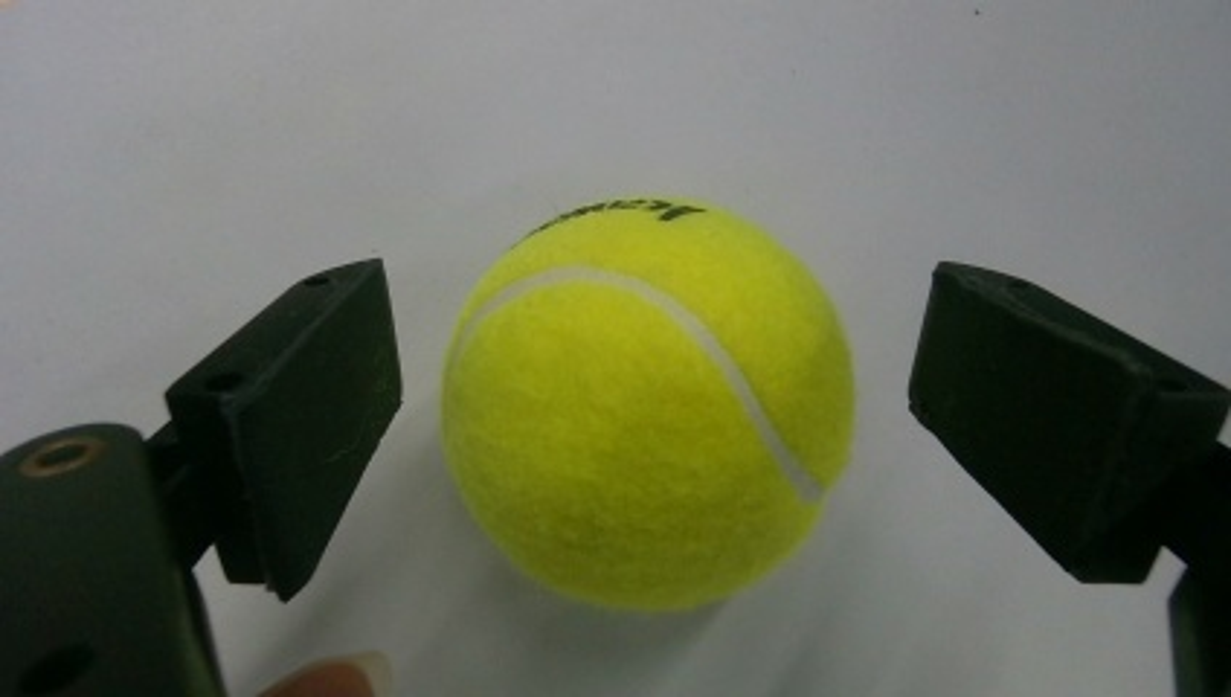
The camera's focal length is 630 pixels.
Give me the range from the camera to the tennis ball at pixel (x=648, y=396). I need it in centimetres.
About 7.8 cm from the camera.
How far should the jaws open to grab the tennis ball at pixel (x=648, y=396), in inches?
About 2.3 in.
